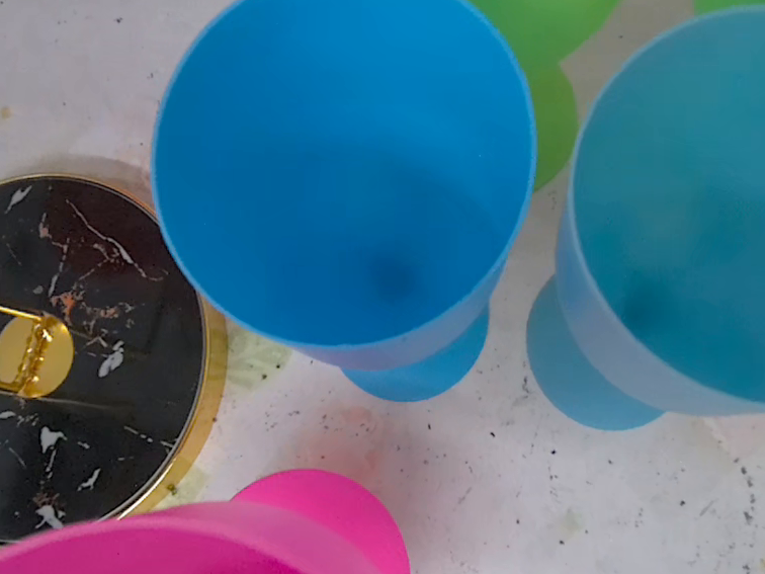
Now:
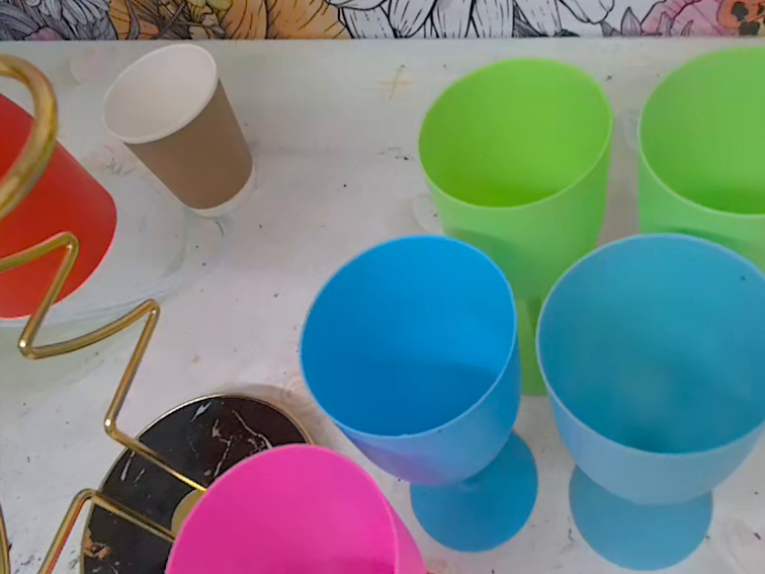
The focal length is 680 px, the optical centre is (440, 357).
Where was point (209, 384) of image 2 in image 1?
[29, 154]
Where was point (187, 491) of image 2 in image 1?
[8, 319]
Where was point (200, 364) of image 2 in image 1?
[12, 122]
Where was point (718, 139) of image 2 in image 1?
out of view
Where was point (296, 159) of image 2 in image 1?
out of view
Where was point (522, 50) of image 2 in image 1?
out of view
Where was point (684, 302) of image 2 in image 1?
out of view
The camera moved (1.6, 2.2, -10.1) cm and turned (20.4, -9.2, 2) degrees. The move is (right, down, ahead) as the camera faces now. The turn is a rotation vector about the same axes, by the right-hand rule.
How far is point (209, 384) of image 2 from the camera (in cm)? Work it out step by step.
Same point in image 1: (29, 154)
Lens distortion: small, but non-square pixels can throw off triangulation
Depth ≈ 46.8 cm
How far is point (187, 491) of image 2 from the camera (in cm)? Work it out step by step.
Same point in image 1: (8, 319)
Lens distortion: small, but non-square pixels can throw off triangulation
Depth ≈ 41.0 cm
